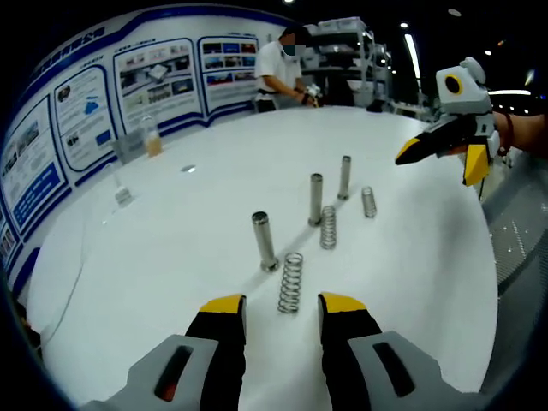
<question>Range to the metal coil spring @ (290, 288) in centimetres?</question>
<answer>13.6</answer>
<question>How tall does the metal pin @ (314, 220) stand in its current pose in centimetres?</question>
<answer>5.7</answer>
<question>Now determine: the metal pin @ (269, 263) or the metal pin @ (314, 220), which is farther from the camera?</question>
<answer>metal pin @ (314, 220)</answer>
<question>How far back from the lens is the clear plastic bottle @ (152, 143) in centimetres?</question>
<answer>57.4</answer>
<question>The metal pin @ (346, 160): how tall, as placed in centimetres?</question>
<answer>5.6</answer>
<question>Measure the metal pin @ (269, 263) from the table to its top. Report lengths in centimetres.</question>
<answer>5.7</answer>
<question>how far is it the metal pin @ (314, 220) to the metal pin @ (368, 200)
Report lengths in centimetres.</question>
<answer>7.9</answer>
